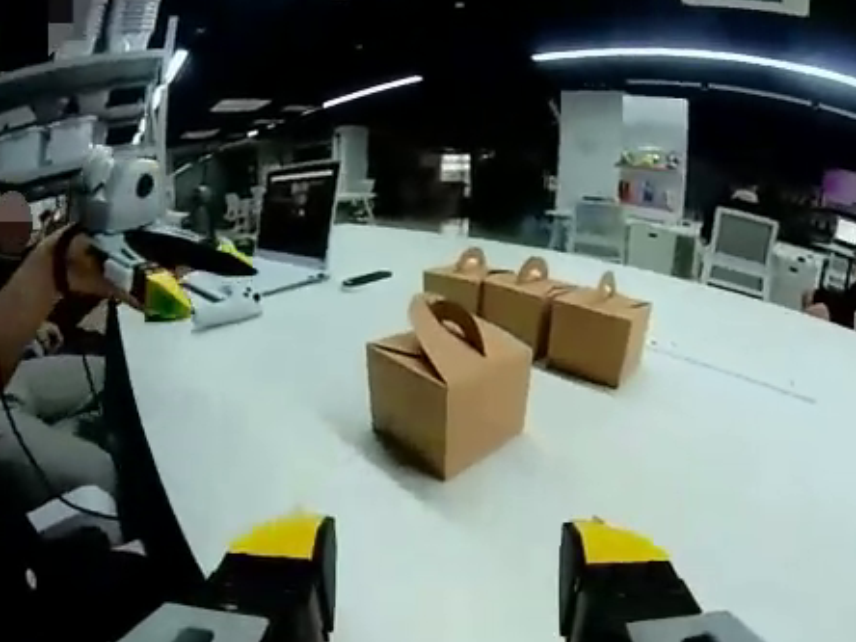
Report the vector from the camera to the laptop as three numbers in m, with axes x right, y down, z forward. (-0.357, -0.305, 0.887)
